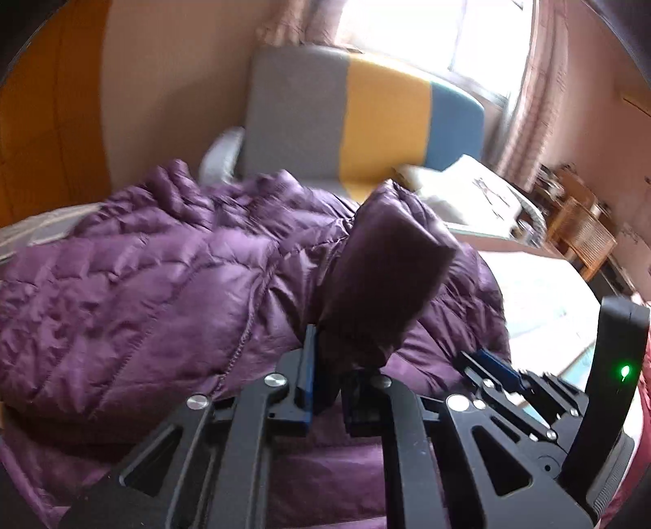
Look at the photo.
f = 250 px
**Figure out whether the surface at column 433, row 416 or the surface at column 407, row 66 is nearer the camera.**
surface at column 433, row 416

**Where along the depth axis is the surface at column 222, row 370, counting from the camera, in m? A rough figure will do.**
0.11

**Any idea how far the surface at column 496, row 134 is from the surface at column 433, row 416, in m? A rough figure will do.**
1.73

**Which is at less depth: the surface at column 409, row 182 or the surface at column 496, row 134?**
surface at column 409, row 182

**please estimate depth for the surface at column 211, row 327
Measure in m. A rough figure will do.**
0.12

**Find the distance between the surface at column 382, row 413 and the camera. Measure in m. A rough figure will do.**
0.07

